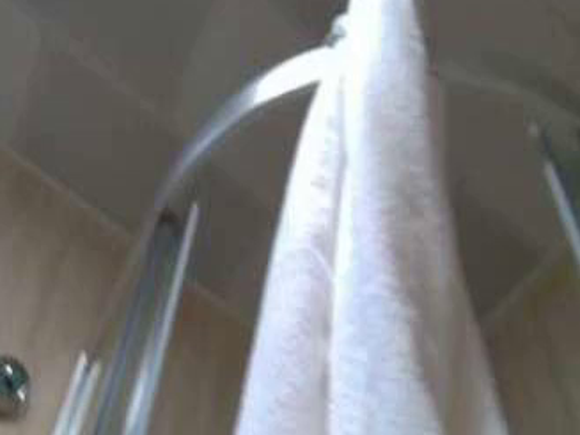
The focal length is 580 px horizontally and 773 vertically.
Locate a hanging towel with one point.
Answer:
[364,313]

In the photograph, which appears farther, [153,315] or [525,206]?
[525,206]

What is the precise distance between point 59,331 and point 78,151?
338mm

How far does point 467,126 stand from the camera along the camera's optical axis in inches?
50.35

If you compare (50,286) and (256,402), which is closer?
(256,402)

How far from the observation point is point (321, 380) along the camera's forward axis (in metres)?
0.37

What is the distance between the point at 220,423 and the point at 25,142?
2.249ft

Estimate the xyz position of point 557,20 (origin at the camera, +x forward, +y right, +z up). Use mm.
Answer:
(1182, 510, 279)

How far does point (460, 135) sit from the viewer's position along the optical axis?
1.29 metres

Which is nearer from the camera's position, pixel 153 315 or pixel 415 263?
pixel 415 263

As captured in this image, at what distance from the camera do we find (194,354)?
4.616 ft

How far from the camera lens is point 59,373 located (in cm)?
113.1

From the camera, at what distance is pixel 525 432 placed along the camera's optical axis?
1256mm

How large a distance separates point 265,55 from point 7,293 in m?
0.66

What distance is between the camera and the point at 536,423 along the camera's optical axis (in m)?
1.25

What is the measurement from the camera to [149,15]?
1.21 meters

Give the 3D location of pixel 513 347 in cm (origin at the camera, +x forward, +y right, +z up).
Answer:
(139.9, 53.0, -23.4)

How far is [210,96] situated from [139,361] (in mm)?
662
